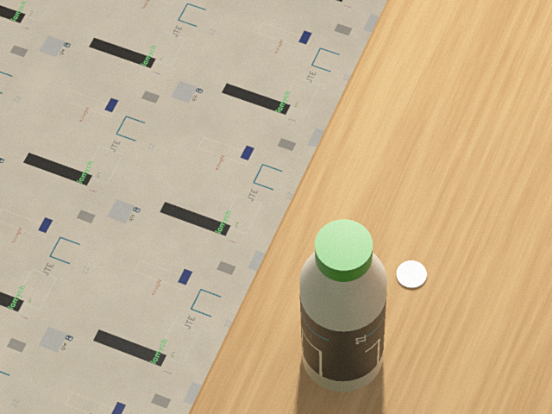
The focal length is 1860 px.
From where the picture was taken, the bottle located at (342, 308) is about 97.7cm away.
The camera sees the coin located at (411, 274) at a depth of 109.8cm.
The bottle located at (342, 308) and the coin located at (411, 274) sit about 12.9cm from each other.
